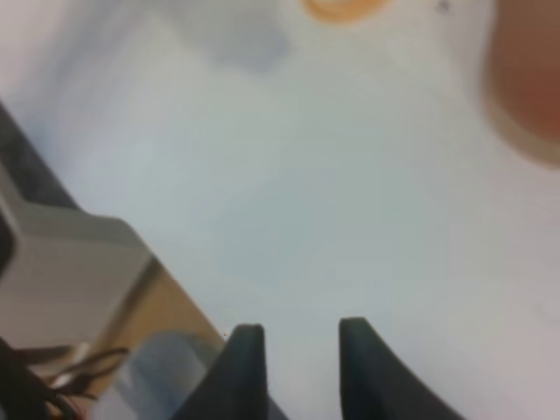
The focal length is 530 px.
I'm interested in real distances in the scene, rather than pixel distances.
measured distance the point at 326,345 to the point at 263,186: 10.8 cm
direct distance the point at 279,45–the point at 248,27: 3.4 cm
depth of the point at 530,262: 24.8 cm
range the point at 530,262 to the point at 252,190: 17.3 cm
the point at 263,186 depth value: 34.6 cm
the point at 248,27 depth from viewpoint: 37.3 cm
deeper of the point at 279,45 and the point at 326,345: The point at 279,45
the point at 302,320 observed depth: 31.3 cm
